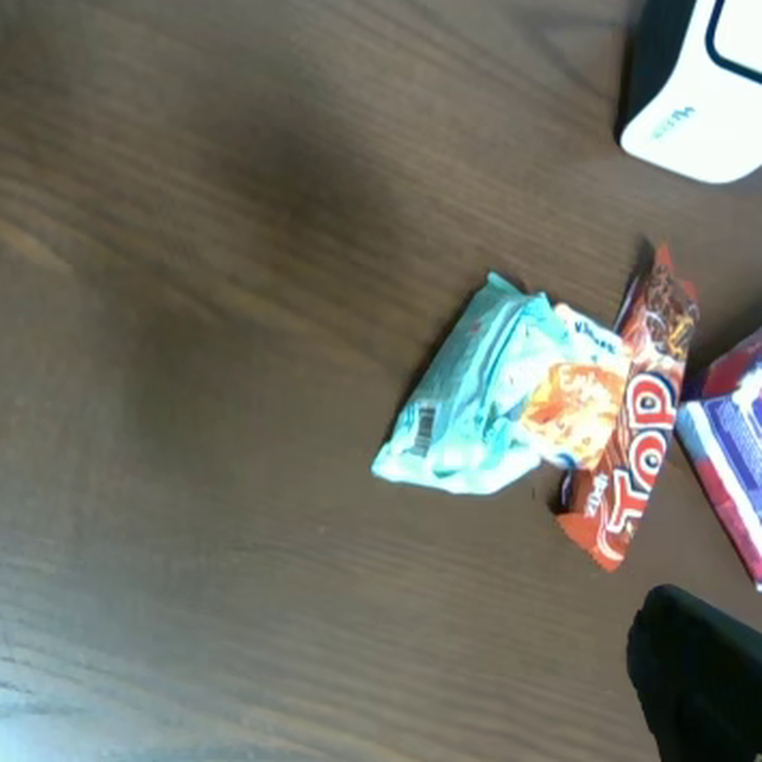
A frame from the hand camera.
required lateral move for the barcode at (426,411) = right
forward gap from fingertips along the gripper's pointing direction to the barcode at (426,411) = 22.4 cm
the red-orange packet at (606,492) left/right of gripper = right
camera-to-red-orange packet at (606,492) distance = 35.2 cm
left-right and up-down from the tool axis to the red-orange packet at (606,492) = right by 15.7 cm, down by 13.5 cm
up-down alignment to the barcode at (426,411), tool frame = down by 9.0 cm
